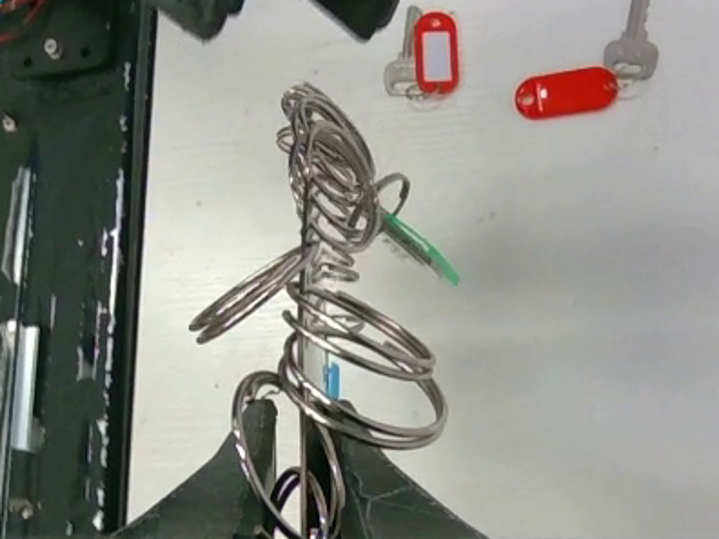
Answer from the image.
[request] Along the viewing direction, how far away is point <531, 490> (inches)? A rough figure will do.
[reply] 13in.
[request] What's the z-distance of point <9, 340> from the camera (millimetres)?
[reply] 388mm.
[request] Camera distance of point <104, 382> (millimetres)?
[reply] 373mm.
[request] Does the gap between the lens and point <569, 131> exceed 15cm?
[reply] Yes.
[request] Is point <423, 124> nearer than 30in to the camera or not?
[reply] Yes.
